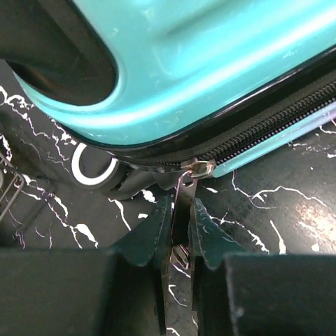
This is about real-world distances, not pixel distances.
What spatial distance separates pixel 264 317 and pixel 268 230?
20.2 cm

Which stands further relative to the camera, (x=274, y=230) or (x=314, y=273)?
(x=274, y=230)

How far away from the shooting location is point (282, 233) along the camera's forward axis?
8.52 inches

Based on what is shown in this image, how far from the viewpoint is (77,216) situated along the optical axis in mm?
283

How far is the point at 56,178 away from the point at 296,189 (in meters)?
0.242

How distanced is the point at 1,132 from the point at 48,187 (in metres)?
0.108

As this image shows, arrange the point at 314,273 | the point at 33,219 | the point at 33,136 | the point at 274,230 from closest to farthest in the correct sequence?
1. the point at 314,273
2. the point at 274,230
3. the point at 33,219
4. the point at 33,136

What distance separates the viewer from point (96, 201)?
280mm

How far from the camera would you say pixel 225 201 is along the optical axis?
23.8cm

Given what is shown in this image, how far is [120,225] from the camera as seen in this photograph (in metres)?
0.265

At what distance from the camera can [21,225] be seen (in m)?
0.303

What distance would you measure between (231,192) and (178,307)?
0.109 meters

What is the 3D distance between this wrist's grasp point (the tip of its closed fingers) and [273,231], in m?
0.111

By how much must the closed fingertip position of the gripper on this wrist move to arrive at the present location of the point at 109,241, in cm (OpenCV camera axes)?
(-6.3, 5.0, 11.6)

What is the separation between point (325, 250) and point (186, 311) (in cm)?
12.4

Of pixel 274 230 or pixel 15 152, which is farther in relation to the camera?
pixel 15 152

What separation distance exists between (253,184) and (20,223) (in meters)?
0.250

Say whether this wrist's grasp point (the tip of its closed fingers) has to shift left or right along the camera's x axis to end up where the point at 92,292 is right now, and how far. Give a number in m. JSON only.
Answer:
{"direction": "left", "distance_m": 0.017}

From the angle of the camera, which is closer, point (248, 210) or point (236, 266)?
point (236, 266)

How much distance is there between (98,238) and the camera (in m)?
0.270

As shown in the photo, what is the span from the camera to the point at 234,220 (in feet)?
0.759

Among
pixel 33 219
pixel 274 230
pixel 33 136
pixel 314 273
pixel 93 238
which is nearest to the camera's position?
pixel 314 273

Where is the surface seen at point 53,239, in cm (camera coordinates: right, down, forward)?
(-11.8, 7.4, 28.6)

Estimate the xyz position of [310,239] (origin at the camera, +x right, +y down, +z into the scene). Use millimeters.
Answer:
(114, 56, 209)

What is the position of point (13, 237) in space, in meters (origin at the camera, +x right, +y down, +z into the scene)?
(-0.167, 0.075, 0.303)

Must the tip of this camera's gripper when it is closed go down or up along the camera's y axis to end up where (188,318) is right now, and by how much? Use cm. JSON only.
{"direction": "down", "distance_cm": 10.6}

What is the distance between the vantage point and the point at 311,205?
214 mm
